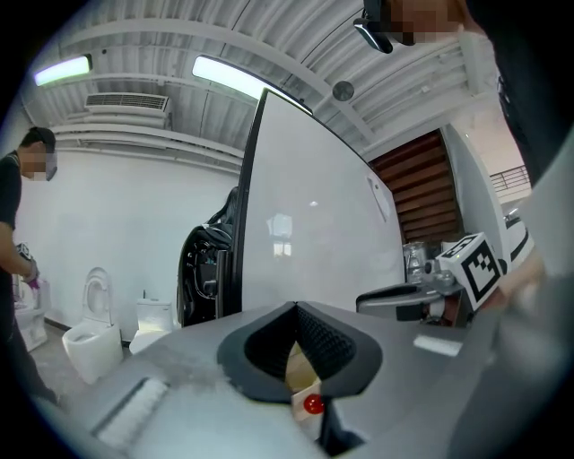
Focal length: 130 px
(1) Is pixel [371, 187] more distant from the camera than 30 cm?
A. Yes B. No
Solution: A.
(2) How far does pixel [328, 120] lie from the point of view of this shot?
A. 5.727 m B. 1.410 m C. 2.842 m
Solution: B.
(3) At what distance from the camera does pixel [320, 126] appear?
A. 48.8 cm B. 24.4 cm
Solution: A.
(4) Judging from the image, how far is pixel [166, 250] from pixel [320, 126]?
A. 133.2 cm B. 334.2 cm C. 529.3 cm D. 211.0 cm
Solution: D.
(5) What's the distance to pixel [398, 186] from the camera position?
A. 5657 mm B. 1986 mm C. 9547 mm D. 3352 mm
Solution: B.
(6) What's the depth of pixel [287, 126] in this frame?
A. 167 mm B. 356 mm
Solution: B.
